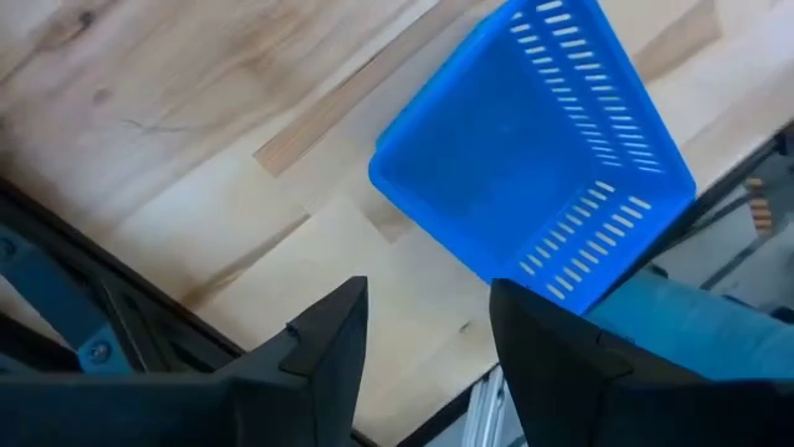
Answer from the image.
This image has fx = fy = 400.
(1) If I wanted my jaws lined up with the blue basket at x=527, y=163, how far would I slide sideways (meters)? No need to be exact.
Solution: right: 0.07 m
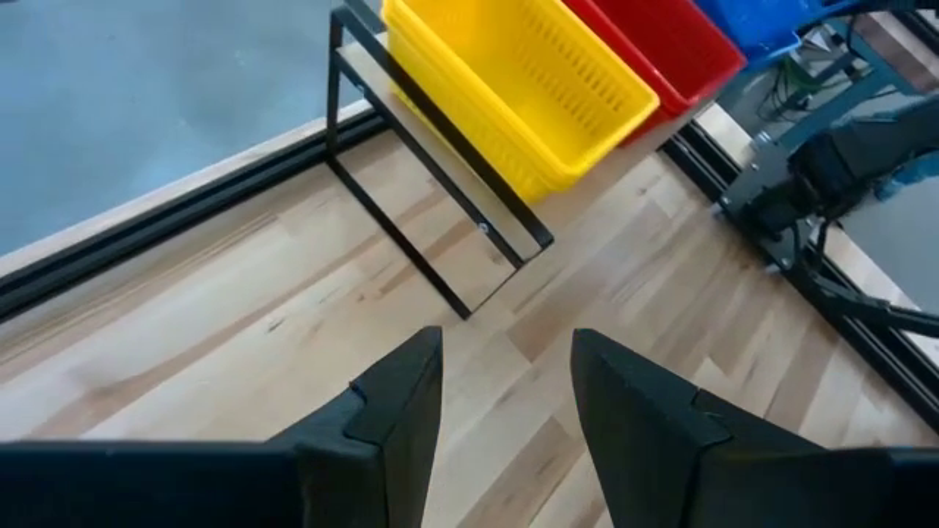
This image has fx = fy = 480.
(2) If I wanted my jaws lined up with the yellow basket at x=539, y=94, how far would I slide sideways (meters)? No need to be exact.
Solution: right: 0.04 m
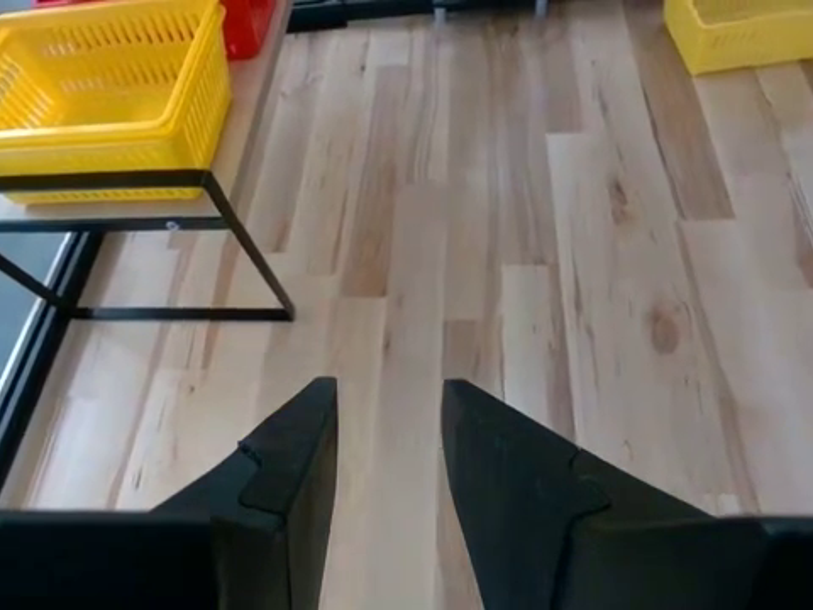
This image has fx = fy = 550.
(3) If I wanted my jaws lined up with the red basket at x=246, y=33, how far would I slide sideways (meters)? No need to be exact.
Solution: left: 0.08 m
